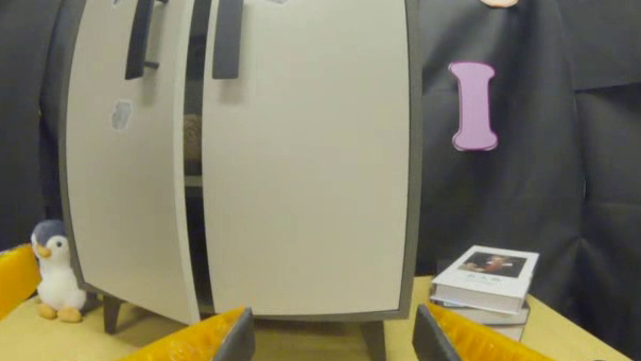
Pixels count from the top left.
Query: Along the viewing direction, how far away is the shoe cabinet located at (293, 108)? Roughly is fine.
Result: about 38cm
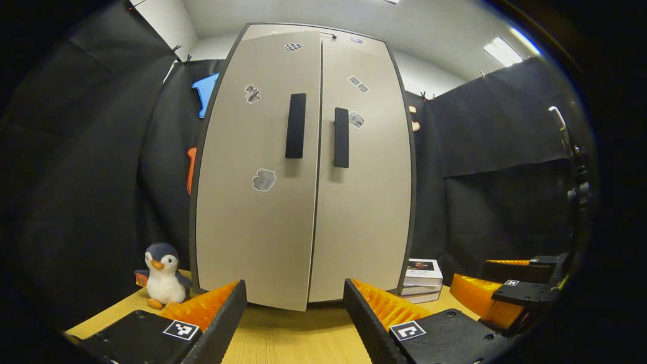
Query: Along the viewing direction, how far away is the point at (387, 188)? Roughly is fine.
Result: about 42cm
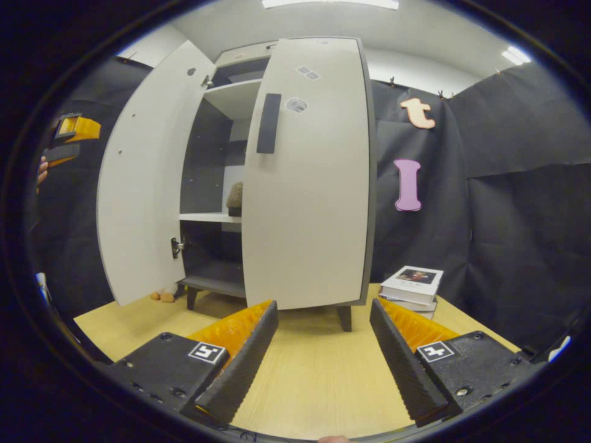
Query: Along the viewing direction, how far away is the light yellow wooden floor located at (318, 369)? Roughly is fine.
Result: about 28cm
